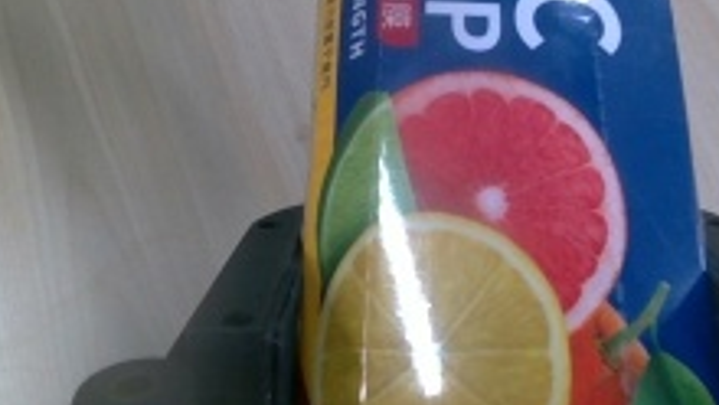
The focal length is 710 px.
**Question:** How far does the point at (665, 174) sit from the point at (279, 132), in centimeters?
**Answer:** 18.5 cm.

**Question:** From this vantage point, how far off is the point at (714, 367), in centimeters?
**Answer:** 6.8 cm.

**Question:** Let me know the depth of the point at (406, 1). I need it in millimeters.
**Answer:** 76 mm.

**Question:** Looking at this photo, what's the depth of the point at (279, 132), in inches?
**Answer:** 9.6 in.

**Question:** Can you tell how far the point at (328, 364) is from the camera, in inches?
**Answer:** 2.7 in.

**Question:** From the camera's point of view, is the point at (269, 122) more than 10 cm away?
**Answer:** Yes.

